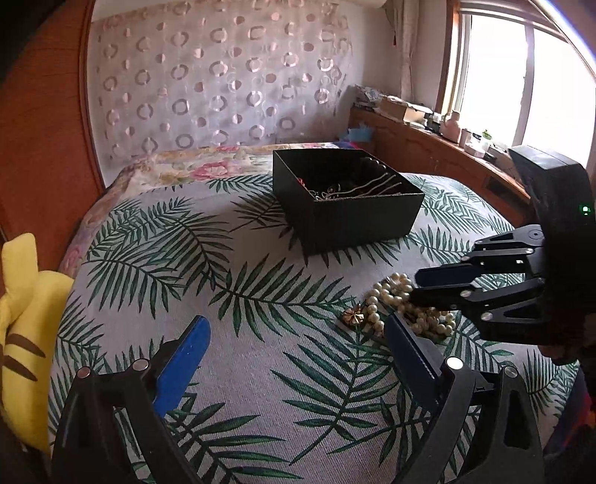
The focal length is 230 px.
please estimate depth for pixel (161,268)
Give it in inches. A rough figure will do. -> Around 7 inches.
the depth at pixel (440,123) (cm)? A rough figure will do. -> Around 137 centimeters.
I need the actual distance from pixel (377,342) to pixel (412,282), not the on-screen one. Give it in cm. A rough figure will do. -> Around 8 centimeters.
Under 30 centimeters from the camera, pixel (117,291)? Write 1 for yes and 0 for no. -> 1
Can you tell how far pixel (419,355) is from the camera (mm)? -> Around 75 millimeters.
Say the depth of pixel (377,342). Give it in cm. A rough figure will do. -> Around 15 centimeters.
